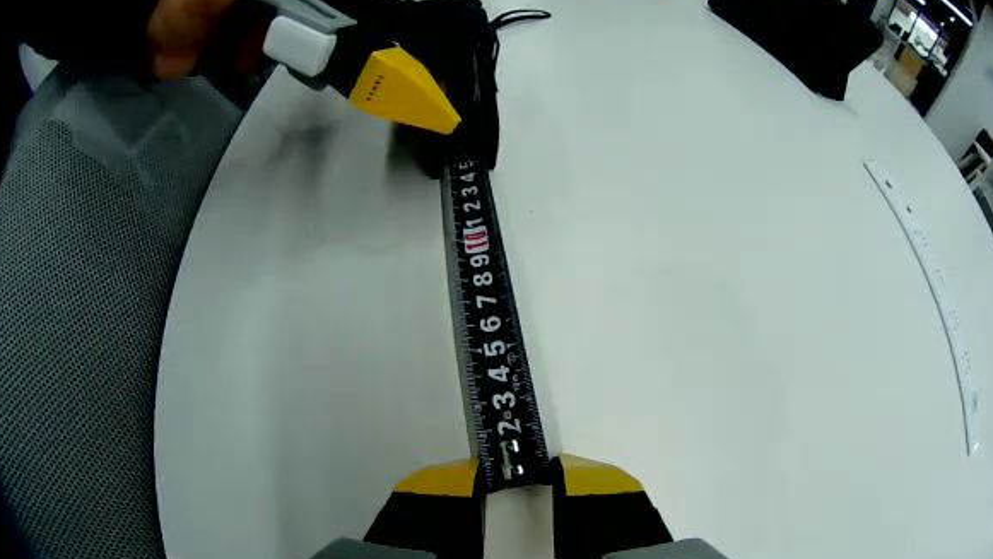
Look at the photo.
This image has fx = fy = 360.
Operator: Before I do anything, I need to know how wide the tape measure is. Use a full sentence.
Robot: A grasp on the tape measure requires a jaw opening of about 2.4 centimeters.
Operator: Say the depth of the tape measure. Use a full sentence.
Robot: The tape measure sits 12.2 centimeters from the camera.
